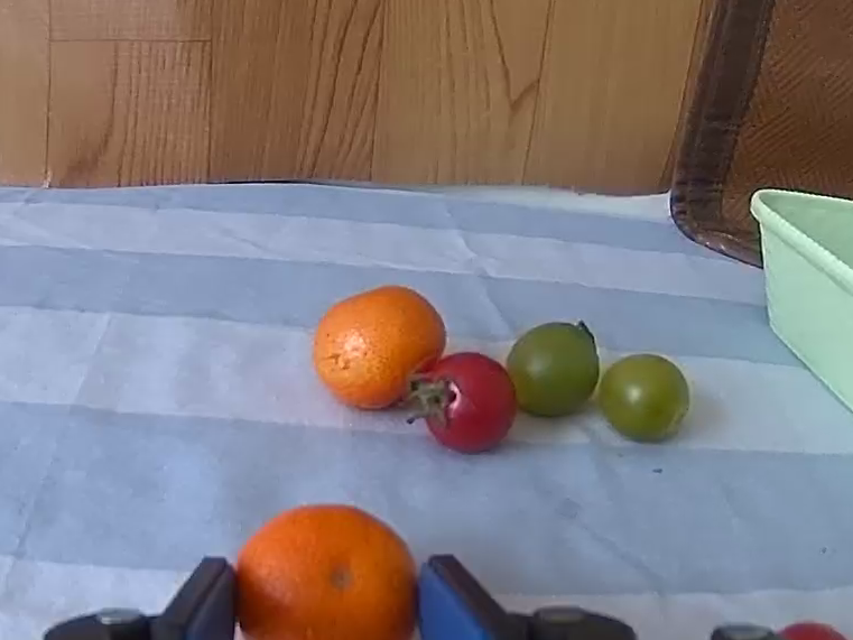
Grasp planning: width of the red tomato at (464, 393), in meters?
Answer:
0.027 m
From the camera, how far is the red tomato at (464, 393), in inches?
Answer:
9.0 in
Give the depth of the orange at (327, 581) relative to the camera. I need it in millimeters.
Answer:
144 mm
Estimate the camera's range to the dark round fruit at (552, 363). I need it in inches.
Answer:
9.8 in
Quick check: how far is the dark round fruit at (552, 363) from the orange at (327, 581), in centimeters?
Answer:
13.1 cm
